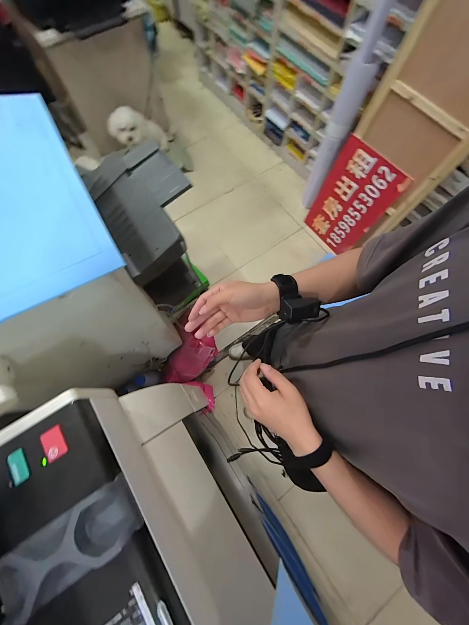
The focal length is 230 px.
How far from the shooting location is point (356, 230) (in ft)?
4.622

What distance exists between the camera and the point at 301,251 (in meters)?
1.615

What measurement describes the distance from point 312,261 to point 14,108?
149.7 centimetres

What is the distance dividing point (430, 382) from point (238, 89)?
234.1cm

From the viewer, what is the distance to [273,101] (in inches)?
63.12

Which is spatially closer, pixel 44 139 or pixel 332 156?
pixel 44 139

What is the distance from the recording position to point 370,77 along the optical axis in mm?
1059

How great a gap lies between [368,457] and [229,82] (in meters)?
2.476

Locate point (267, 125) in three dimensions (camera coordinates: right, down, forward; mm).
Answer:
(246, -1383, 1734)

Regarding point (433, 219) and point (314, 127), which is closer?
point (433, 219)

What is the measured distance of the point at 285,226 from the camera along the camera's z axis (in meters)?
1.801

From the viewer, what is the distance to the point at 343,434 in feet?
1.092

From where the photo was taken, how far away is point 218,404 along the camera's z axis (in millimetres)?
1390

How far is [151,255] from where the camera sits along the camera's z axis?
79.0 cm

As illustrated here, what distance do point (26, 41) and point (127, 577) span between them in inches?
107.21

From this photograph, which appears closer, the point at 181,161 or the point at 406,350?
the point at 406,350

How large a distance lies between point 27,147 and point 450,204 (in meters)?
0.802

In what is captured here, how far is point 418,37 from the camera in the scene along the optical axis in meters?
0.826

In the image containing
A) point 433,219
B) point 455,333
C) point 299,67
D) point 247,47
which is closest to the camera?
point 455,333

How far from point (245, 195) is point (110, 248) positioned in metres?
1.468

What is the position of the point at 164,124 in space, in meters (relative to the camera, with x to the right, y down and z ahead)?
(-0.585, -1.564, 1.955)

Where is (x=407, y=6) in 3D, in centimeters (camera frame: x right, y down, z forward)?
(65.7, -116.4, 89.4)

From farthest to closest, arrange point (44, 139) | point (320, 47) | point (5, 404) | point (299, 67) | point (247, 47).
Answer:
point (247, 47)
point (299, 67)
point (320, 47)
point (44, 139)
point (5, 404)
